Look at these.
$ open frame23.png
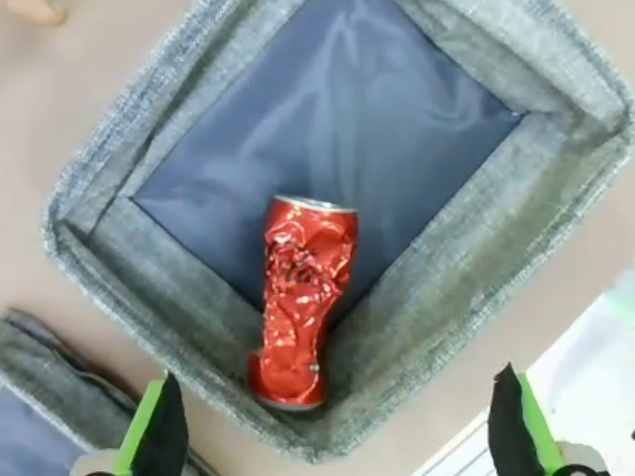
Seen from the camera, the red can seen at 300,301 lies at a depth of 315 millimetres.
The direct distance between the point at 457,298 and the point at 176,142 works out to 197 millimetres.
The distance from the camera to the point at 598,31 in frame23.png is 347 millimetres.
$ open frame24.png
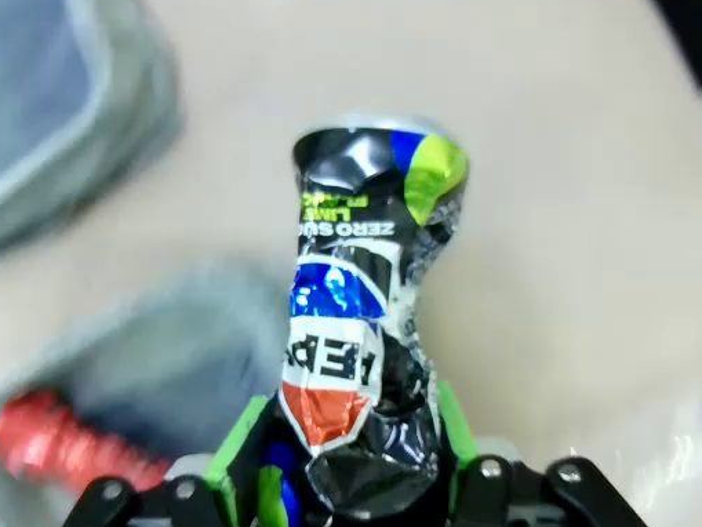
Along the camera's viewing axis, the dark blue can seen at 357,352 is 113 millimetres out.
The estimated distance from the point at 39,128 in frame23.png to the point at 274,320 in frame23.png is 201 millimetres.
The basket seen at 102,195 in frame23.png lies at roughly 308 millimetres from the camera.
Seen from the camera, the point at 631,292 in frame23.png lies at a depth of 526 millimetres.
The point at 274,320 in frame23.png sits 316 millimetres from the camera.
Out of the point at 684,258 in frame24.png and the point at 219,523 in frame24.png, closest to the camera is the point at 219,523 in frame24.png.
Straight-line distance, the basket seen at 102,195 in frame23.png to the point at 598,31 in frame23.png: 352 millimetres.
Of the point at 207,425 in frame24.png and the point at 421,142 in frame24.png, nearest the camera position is the point at 421,142 in frame24.png.
